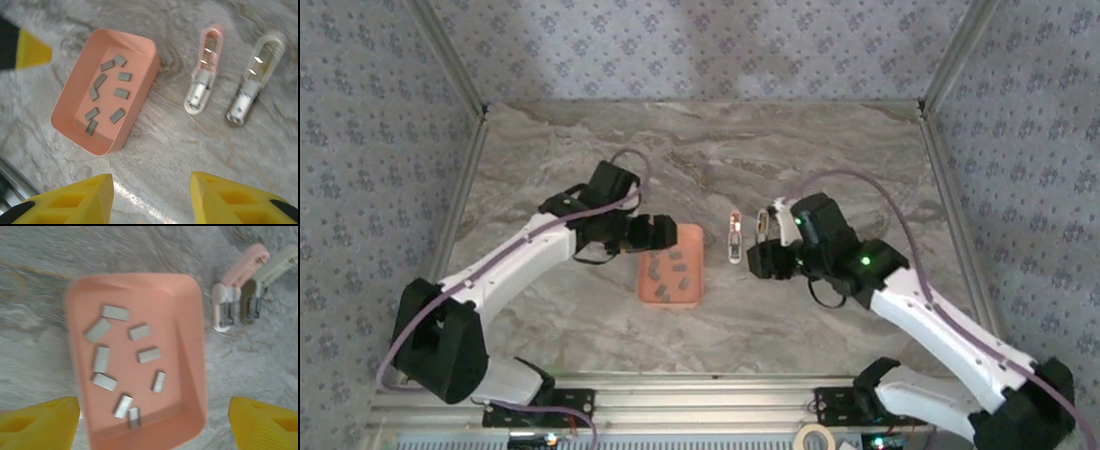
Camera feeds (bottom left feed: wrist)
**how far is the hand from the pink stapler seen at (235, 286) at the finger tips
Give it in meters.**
0.208

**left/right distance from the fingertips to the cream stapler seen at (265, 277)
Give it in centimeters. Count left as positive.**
-15.0

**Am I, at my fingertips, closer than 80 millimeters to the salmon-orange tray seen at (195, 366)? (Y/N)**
N.

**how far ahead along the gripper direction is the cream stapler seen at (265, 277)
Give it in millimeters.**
186

